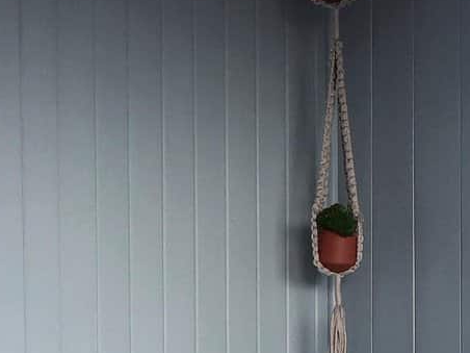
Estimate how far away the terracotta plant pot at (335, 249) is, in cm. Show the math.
Edges: (334, 232), (334, 274)
True span ≈ 10.8 cm
Apparent span = 274 - 232 = 42 px
Focal length ≈ 1160 px
Distance from the camera = focal length × true span / apparent span = 1160 × 10.8 / 42 = 298.3 cm
